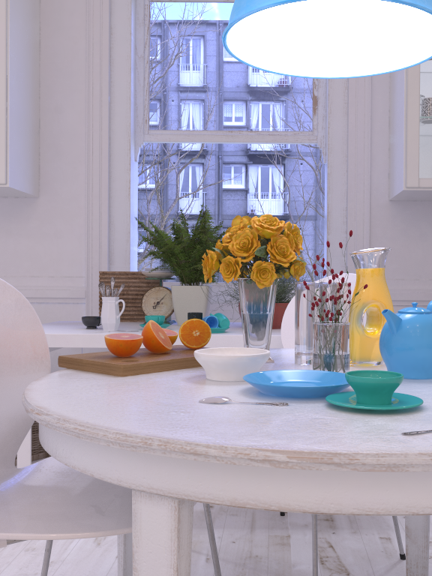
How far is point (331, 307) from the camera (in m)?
1.244
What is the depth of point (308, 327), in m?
1.478
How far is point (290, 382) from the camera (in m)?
1.122
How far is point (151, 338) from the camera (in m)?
1.472
